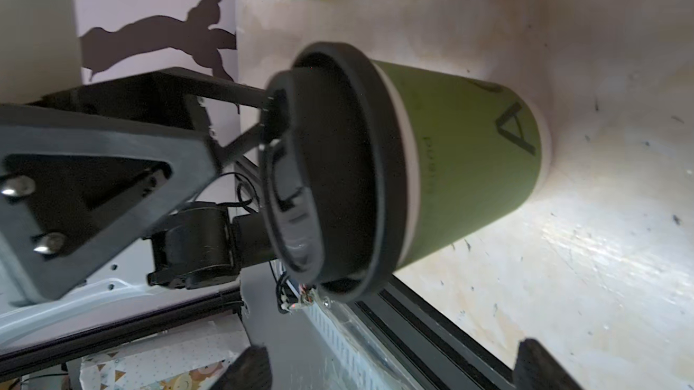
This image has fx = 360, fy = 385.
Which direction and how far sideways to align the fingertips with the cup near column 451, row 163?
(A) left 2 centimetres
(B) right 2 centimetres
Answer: B
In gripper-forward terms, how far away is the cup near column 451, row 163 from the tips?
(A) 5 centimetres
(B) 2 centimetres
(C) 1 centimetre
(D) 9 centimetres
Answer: A
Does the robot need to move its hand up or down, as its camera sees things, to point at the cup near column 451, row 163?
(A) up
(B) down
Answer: A
